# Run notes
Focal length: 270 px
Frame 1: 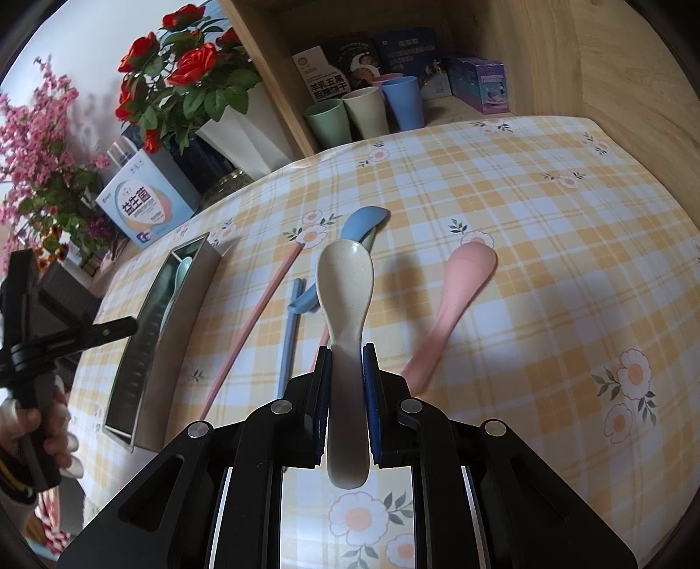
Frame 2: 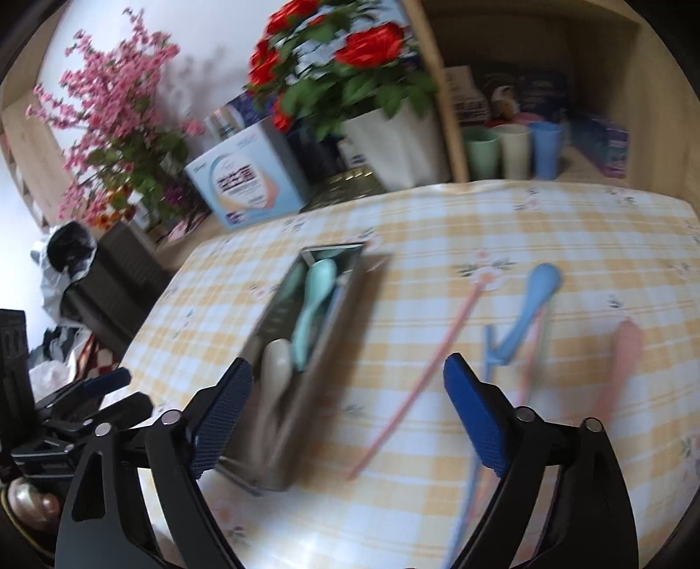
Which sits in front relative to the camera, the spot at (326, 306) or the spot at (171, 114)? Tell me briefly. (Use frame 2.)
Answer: Should be the spot at (326, 306).
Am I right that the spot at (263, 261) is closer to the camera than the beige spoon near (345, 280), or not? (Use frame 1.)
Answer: no
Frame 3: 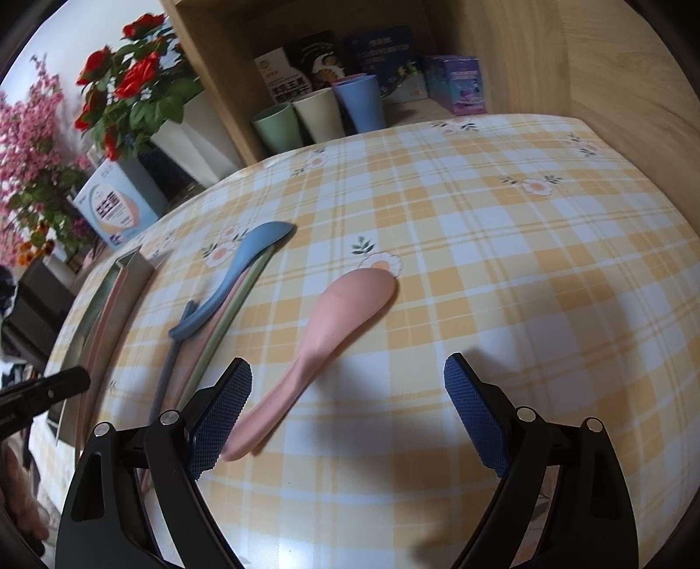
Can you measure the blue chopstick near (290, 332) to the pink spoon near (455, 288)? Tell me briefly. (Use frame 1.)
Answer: Roughly 13.8 cm.
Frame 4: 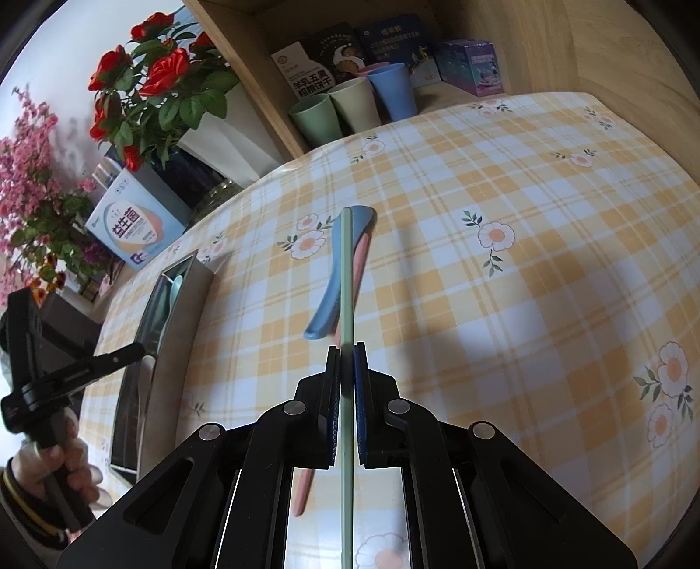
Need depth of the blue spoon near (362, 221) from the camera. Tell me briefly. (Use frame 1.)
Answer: Roughly 25.9 cm from the viewpoint.
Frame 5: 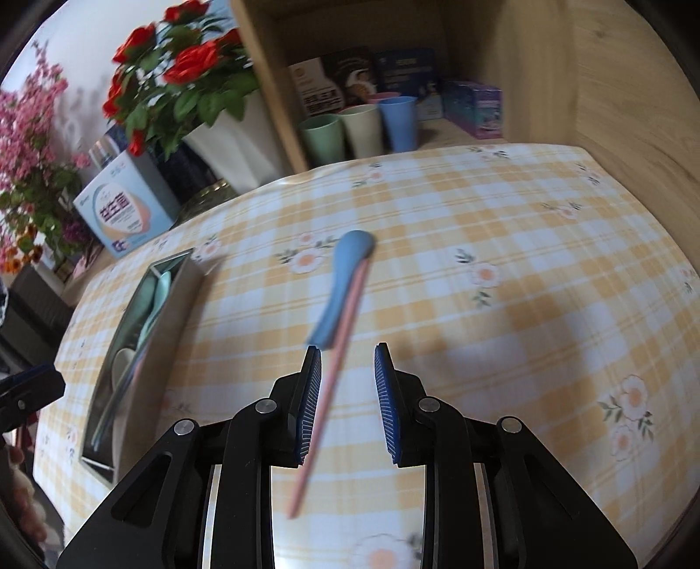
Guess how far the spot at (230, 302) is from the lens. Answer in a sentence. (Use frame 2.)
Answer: That's 41.2 cm.
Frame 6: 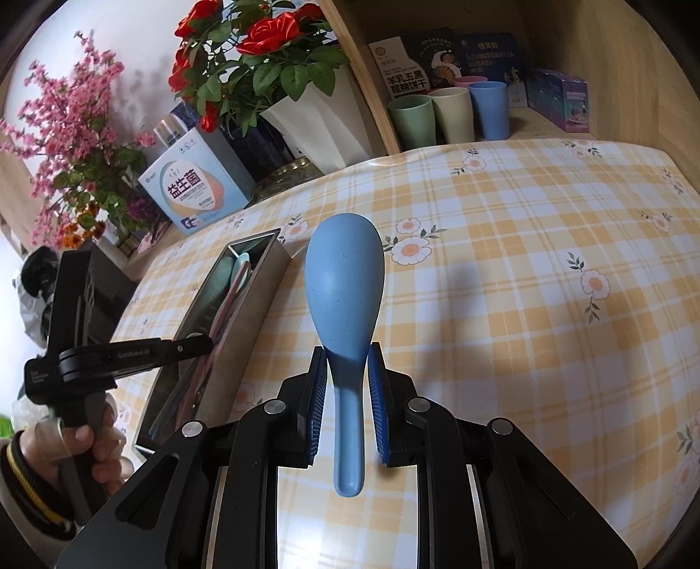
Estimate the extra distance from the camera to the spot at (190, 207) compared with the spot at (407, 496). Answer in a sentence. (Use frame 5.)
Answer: I'd say 45.8 cm.
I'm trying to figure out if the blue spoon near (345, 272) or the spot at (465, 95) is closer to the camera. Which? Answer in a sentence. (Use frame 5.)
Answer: I'd say the blue spoon near (345, 272).
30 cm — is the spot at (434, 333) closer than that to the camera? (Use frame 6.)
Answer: yes
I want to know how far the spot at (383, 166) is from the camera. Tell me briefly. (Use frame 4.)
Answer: Maybe 29.9 cm.
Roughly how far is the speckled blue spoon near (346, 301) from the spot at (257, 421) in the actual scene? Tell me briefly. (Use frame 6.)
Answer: About 5.9 cm apart.
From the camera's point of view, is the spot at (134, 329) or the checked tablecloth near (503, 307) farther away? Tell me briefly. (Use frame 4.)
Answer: Looks like the spot at (134, 329).
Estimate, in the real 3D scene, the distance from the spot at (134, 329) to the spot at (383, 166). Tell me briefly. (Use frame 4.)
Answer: About 48.0 cm apart.
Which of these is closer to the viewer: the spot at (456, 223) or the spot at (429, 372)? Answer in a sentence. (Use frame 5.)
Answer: The spot at (429, 372) is nearer.
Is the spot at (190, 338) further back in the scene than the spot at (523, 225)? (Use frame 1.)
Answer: yes
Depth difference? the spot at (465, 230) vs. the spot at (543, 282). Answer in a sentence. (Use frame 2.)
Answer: The spot at (465, 230) is 11.5 cm farther back.
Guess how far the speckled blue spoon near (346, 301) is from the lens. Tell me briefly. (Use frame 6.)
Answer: About 11.1 cm.
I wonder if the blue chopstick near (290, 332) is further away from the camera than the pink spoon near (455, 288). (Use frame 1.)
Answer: yes
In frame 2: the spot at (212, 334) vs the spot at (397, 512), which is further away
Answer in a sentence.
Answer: My answer is the spot at (212, 334).
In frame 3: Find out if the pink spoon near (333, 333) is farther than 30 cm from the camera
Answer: no
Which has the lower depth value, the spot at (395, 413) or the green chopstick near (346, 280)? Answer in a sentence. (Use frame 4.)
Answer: The nearer one is the spot at (395, 413).
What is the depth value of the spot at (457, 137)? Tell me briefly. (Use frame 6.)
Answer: Depth: 37.4 cm.
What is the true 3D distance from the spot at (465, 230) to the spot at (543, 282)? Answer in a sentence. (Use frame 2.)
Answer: My estimate is 14.0 cm.
